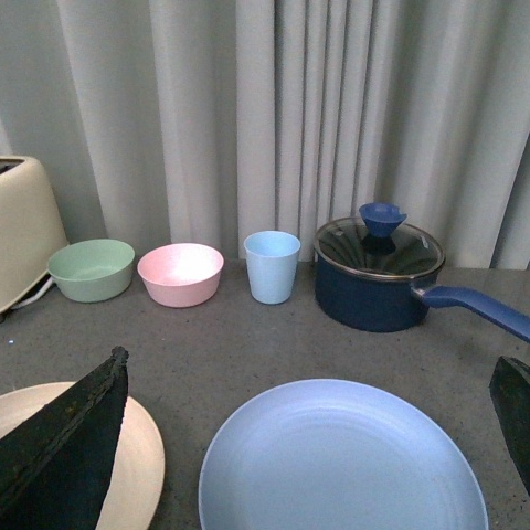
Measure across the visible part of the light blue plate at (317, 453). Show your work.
Physical size ~ 21.8 cm
Edge pixels: (205, 454), (462, 454)
Size in pixels = 462 - 205 = 257 px
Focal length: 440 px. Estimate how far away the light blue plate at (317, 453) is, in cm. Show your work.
Distance from the camera = focal length * physical size / size in pixels = 440 * 21.8 / 257 = 37.3 cm
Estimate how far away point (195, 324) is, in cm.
56.1
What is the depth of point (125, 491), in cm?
34.7
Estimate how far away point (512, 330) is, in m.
0.427
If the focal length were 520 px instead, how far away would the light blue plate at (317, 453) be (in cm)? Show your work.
Distance from the camera = focal length * physical size / size in pixels = 520 * 21.8 / 257 = 44.1 cm
